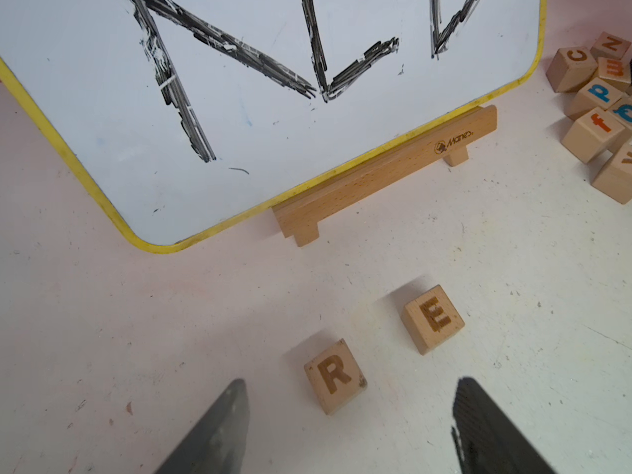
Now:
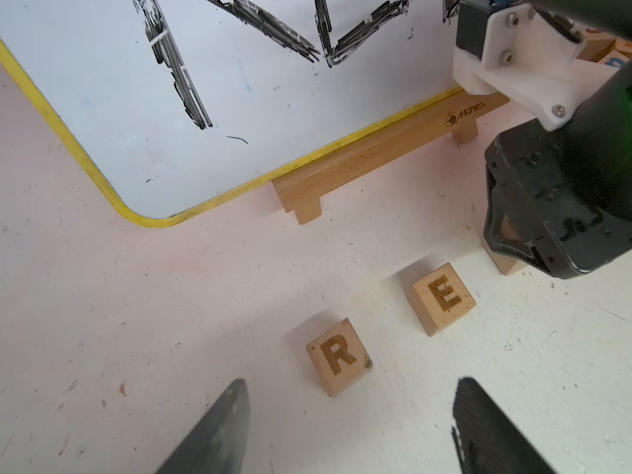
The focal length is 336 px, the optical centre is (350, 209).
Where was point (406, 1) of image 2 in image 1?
[396, 41]
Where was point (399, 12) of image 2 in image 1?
[390, 50]
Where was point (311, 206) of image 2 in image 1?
[309, 230]
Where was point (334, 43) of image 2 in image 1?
[329, 81]
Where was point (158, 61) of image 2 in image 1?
[167, 103]
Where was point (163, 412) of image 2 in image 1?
[168, 430]
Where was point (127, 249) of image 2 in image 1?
[133, 272]
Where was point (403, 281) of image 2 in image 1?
[396, 301]
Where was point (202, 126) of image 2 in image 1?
[206, 159]
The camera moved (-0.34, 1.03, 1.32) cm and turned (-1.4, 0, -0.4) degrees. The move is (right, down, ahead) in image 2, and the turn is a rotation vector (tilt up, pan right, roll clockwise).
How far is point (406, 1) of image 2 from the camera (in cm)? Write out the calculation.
Match in image 1: (396, 41)
Lens distortion: small, but non-square pixels can throw off triangulation
Estimated depth: about 21.1 cm
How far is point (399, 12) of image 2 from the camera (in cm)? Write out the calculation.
Match in image 1: (390, 50)
Lens distortion: small, but non-square pixels can throw off triangulation
Estimated depth: about 21.3 cm
